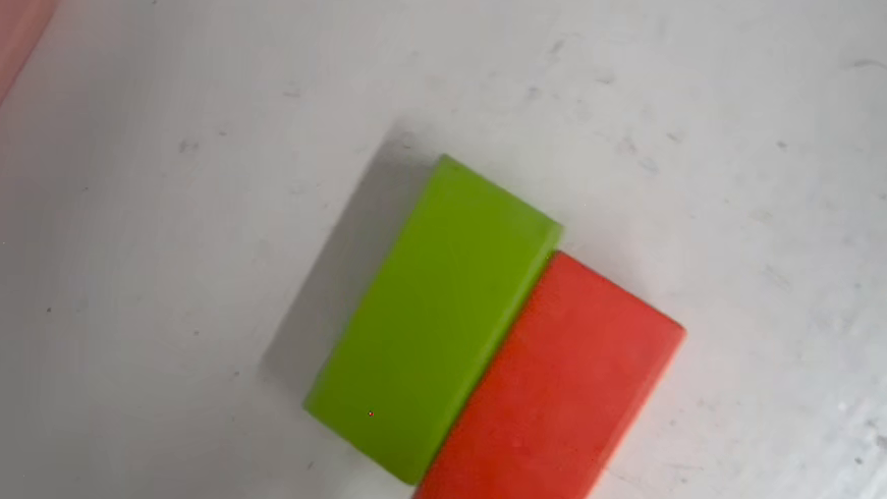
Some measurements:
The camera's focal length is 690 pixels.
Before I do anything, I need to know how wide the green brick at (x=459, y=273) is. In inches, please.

about 1.1 inches

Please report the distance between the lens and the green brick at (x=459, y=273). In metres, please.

about 0.143 metres

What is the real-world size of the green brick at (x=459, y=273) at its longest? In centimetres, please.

about 6.0 centimetres

